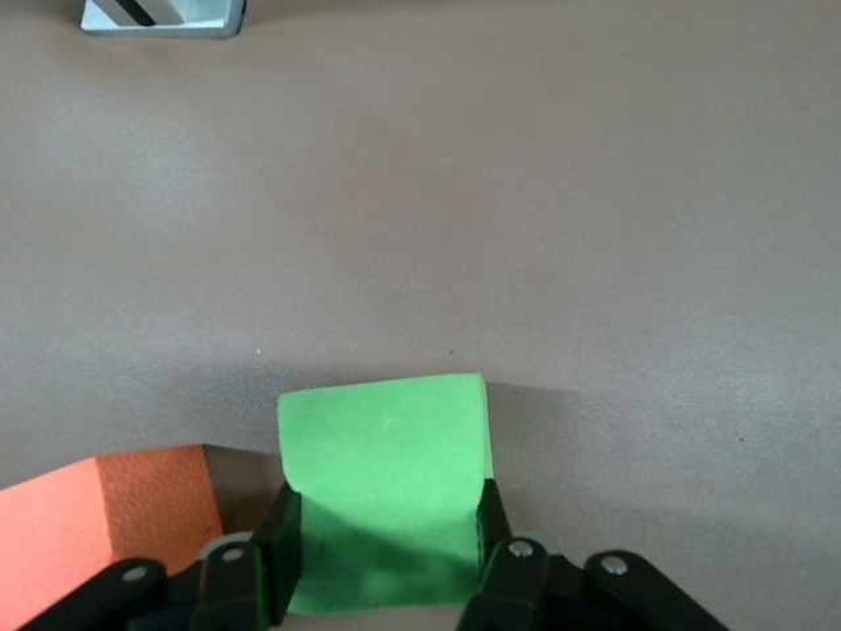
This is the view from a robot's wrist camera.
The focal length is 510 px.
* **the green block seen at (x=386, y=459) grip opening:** 5.0 cm
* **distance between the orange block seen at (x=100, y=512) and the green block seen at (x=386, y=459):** 8.9 cm
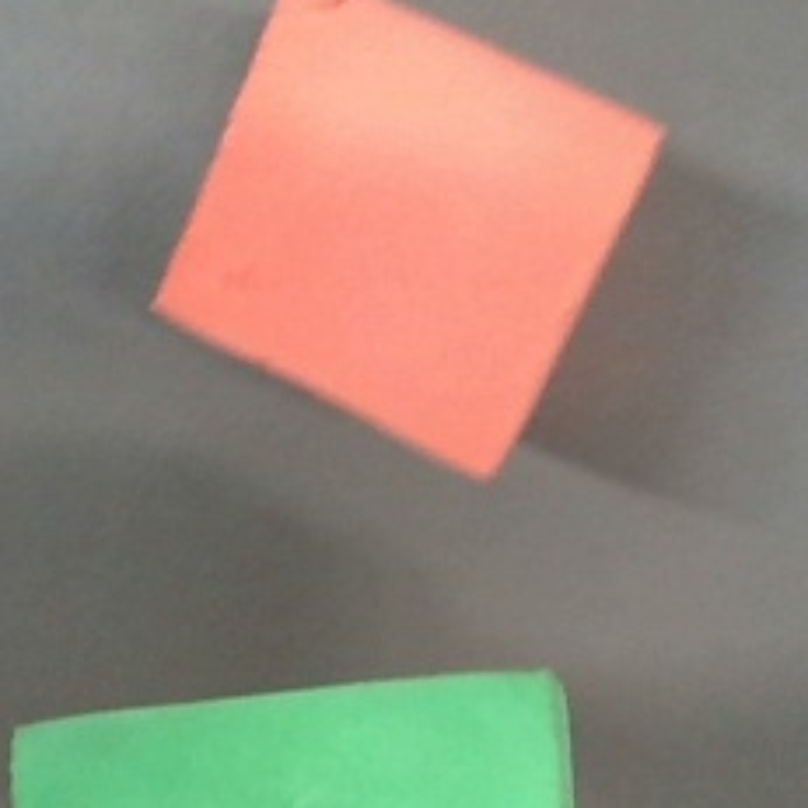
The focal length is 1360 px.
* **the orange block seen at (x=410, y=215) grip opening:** 6.1 cm
